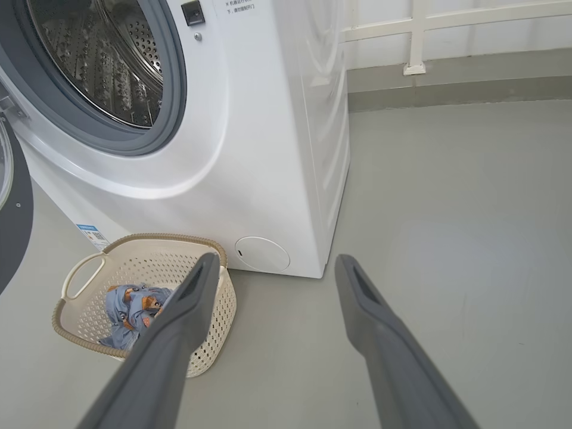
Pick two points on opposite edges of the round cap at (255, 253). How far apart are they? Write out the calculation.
Real size ≈ 10.5 cm
Edges: (234, 251), (289, 258)
Apparent size = √((289 − 234)² + (258 − 251)²) = 55 px
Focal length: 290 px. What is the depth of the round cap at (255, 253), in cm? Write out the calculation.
Distance from the camera = focal length × real size ÷ apparent size = 290 × 10.5 ÷ 55 = 55.4 cm
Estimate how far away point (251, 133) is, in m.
0.363
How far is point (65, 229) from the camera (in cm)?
92.6
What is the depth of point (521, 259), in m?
0.481
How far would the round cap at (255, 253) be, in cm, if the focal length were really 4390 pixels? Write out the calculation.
Distance from the camera = focal length × real size ÷ apparent size = 4390 × 10.5 ÷ 55 = 838.1 cm
